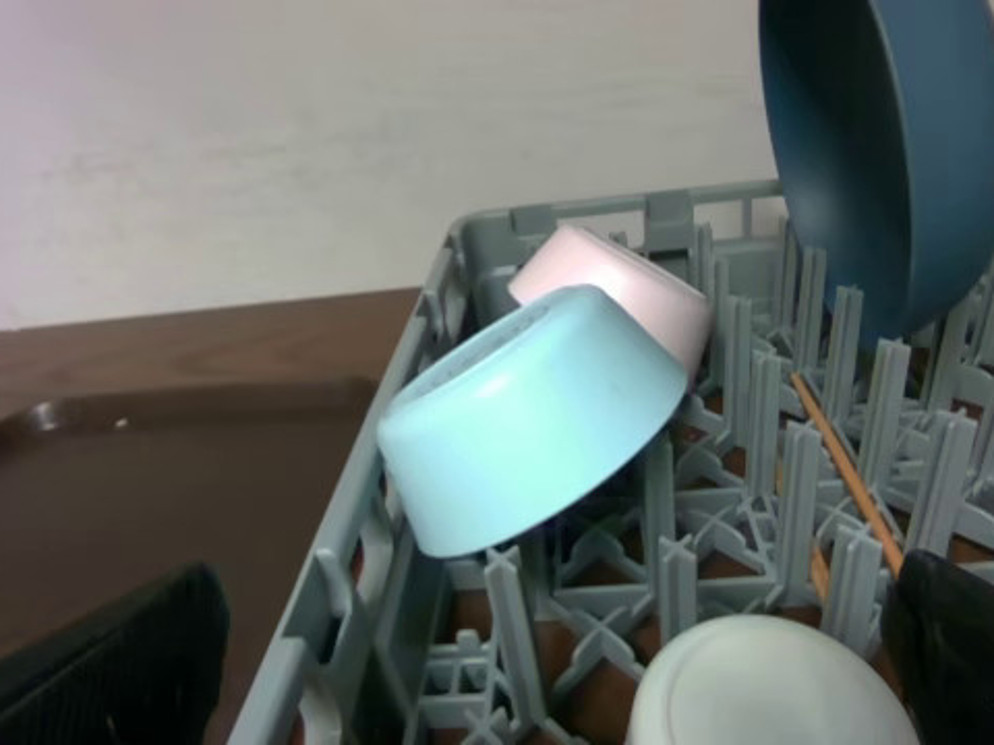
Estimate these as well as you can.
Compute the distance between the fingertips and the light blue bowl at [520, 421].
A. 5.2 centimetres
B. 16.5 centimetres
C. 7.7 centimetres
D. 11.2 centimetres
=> D
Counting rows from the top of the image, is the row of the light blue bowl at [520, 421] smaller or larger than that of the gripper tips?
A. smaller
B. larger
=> A
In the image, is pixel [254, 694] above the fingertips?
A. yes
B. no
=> B
